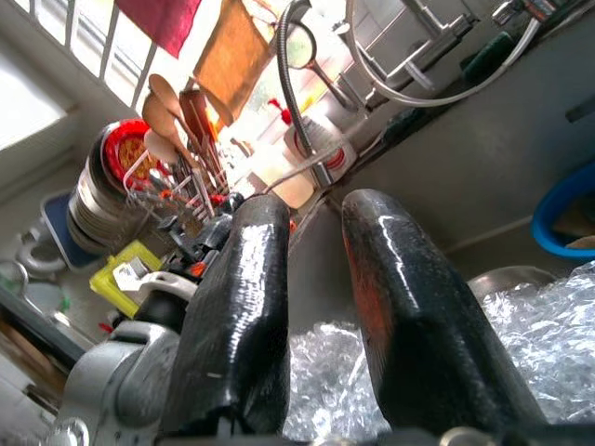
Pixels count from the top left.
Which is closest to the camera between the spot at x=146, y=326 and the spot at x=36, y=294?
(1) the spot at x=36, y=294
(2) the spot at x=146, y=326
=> 2
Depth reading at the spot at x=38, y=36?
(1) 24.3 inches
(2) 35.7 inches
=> 2
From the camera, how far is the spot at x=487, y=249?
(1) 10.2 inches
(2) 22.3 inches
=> 2
